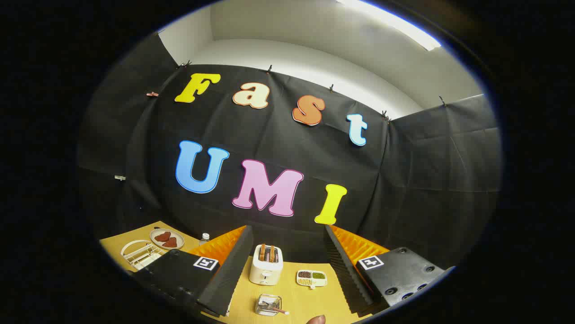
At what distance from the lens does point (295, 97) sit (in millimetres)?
881

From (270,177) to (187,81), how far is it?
1058mm

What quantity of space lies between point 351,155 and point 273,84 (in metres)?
0.769

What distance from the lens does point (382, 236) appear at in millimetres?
754

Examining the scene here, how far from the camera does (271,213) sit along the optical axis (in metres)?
0.767

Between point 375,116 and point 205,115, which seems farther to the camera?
point 375,116

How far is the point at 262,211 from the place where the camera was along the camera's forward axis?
75.6 cm

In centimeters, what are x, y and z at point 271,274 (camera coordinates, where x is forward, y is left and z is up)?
(38.8, 7.2, -43.4)

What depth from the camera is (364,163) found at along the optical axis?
961 millimetres

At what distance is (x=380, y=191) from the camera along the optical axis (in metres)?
0.933

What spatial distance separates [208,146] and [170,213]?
541 mm

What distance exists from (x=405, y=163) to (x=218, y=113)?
4.307ft

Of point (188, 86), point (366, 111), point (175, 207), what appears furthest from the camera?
point (366, 111)

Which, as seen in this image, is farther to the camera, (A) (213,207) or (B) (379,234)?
(B) (379,234)

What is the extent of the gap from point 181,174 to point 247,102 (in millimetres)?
629

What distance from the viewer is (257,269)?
0.390 meters

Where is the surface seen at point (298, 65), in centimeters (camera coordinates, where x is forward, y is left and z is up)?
(99.2, -6.3, 102.5)

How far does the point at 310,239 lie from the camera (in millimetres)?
809

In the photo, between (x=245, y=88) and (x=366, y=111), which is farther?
(x=366, y=111)

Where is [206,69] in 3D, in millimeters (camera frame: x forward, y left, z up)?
(740, 658, 879)

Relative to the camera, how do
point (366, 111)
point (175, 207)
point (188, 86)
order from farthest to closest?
point (366, 111), point (188, 86), point (175, 207)

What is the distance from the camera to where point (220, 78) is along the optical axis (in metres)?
0.767

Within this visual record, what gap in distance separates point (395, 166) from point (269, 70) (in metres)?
1.241
